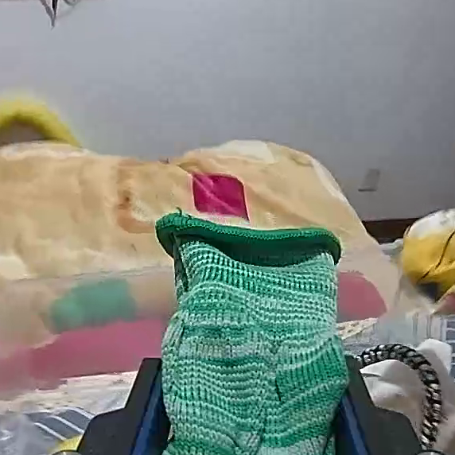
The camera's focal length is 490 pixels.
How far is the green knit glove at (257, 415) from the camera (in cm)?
10.5
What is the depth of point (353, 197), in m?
1.926
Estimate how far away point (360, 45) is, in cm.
161.0
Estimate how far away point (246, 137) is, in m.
1.619
